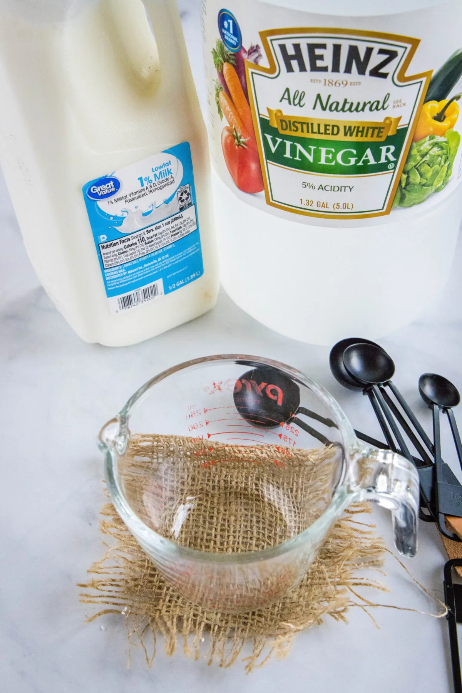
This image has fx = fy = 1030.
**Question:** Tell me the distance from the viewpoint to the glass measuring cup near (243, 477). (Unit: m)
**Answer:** The depth of the glass measuring cup near (243, 477) is 0.455 m.

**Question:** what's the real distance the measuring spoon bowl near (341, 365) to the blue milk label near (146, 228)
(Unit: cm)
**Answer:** As the crow flies, the measuring spoon bowl near (341, 365) to the blue milk label near (146, 228) is 11.5 cm.

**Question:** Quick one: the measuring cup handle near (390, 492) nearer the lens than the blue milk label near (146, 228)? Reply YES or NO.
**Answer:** YES

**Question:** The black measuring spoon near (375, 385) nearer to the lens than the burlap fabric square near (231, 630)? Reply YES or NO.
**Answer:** NO

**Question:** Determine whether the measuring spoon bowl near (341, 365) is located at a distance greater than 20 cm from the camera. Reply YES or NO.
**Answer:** YES

